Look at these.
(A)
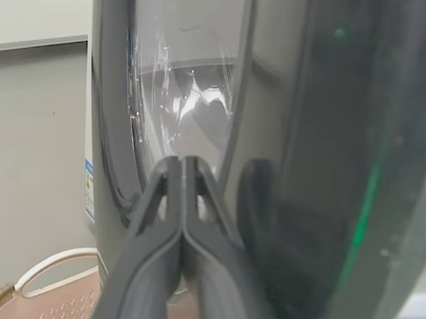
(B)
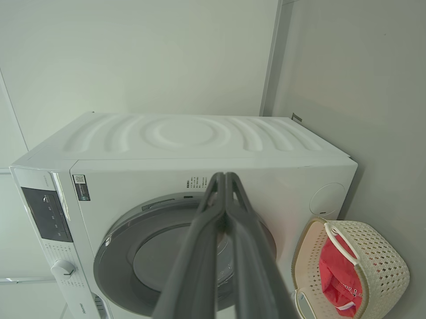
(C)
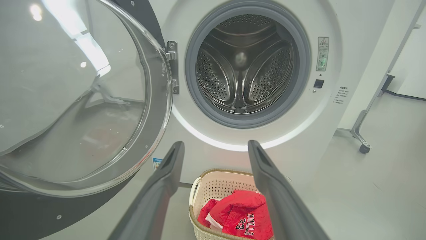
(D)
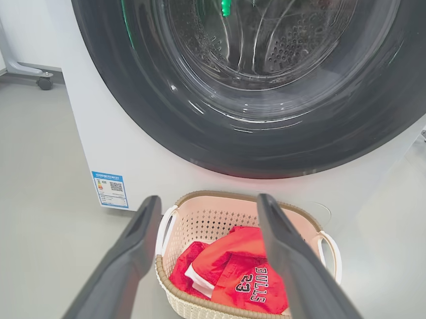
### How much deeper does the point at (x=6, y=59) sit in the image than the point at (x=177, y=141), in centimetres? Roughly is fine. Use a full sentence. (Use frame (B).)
The offset in depth of the point at (x=6, y=59) relative to the point at (x=177, y=141) is 23 centimetres.

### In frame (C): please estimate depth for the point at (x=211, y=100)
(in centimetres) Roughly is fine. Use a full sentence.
From the look of it, the point at (x=211, y=100) is 47 centimetres from the camera.

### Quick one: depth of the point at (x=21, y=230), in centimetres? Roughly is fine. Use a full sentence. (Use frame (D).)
The distance between the lens and the point at (x=21, y=230) is 45 centimetres.

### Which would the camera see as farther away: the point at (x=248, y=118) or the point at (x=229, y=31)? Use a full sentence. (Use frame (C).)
As for the point at (x=248, y=118) and the point at (x=229, y=31), the farther away is the point at (x=248, y=118).

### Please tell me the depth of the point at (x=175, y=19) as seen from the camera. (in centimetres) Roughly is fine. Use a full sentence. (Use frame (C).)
The point at (x=175, y=19) is at a depth of 36 centimetres.

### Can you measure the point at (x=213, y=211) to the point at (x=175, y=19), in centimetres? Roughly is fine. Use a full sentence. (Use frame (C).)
The point at (x=213, y=211) and the point at (x=175, y=19) are 46 centimetres apart.

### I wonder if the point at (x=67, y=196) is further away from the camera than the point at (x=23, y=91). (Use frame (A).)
Nope.

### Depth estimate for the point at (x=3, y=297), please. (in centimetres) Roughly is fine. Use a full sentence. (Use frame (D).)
Looking through the camera, the point at (x=3, y=297) is about 36 centimetres away.

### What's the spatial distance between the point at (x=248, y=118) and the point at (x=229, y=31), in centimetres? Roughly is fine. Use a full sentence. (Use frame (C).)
Measured in 3D, the distance from the point at (x=248, y=118) to the point at (x=229, y=31) is 24 centimetres.

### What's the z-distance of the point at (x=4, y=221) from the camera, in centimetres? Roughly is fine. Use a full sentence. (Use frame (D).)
The point at (x=4, y=221) sits 46 centimetres from the camera.

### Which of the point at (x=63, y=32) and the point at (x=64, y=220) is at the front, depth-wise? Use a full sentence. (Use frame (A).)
Comparing how far the point at (x=63, y=32) and the point at (x=64, y=220) are from the camera, the nearer is the point at (x=64, y=220).

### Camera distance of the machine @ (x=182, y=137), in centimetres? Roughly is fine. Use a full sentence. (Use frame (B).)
Relative to the camera, the machine @ (x=182, y=137) sits at a depth of 64 centimetres.

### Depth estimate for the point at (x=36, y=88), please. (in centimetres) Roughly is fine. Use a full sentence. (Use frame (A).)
In camera coordinates, the point at (x=36, y=88) has a depth of 107 centimetres.

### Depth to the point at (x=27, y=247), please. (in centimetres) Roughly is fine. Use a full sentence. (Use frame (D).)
Looking through the camera, the point at (x=27, y=247) is about 43 centimetres away.

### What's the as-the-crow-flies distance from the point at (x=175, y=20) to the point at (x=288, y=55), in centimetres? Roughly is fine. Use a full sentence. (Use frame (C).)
The vector from the point at (x=175, y=20) to the point at (x=288, y=55) has a length of 28 centimetres.

